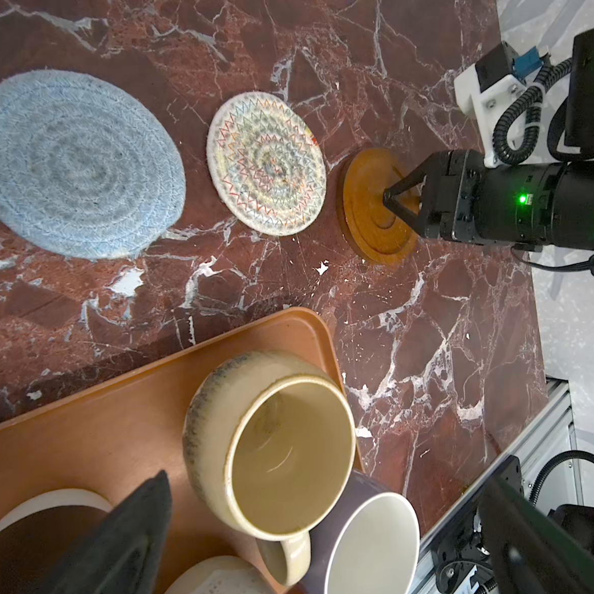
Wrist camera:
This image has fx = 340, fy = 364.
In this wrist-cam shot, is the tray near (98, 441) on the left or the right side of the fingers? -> Left, no doubt.
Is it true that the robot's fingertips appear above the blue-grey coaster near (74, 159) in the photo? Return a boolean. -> False.
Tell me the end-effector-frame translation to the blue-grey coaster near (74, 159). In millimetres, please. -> Shift 147 millimetres left, 68 millimetres up and 158 millimetres forward.
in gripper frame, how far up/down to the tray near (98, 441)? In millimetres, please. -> The up/down move of the end effector in its own frame that lines it up with the tray near (98, 441) is 80 millimetres down.
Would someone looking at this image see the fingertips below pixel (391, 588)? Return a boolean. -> False.
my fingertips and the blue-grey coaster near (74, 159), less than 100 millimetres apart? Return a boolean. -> False
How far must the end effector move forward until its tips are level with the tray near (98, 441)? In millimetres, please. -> Something like 94 millimetres.
